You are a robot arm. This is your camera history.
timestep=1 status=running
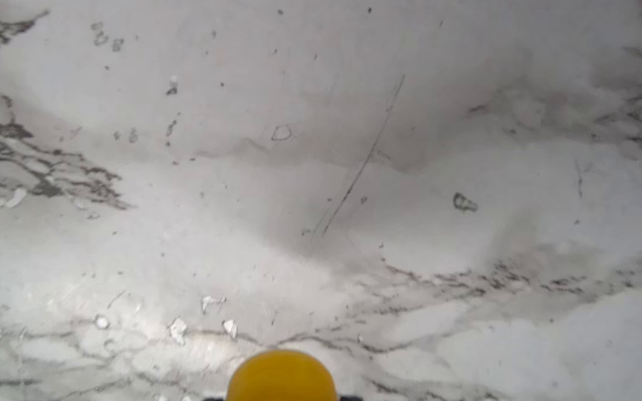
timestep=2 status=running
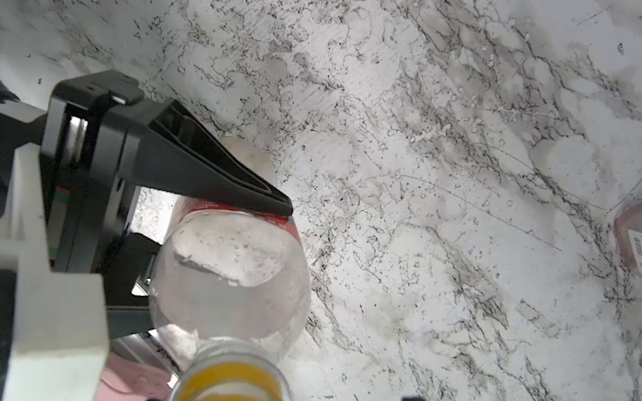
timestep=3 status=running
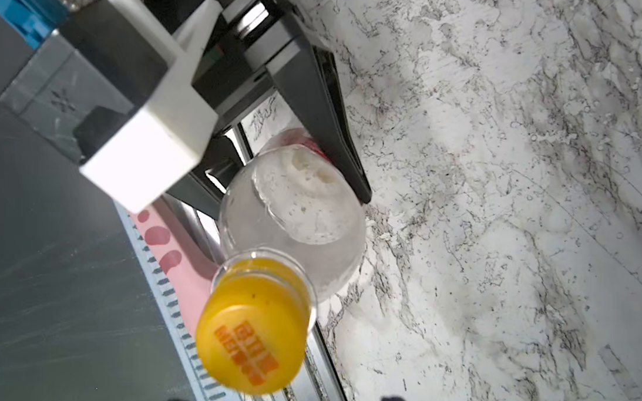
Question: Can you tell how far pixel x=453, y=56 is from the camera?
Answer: Around 33.4 cm.

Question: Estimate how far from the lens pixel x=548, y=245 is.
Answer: The camera is 35.8 cm from pixel x=548, y=245.

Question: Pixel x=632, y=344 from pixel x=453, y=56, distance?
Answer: Roughly 28.7 cm in a straight line.

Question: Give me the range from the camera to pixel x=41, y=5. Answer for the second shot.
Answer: 26.1 cm from the camera.

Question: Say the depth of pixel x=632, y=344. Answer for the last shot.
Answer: Close to 37.3 cm.

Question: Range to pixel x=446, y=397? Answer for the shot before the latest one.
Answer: Looks like 40.1 cm.

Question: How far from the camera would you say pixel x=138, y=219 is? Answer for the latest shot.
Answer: 31.1 cm from the camera.

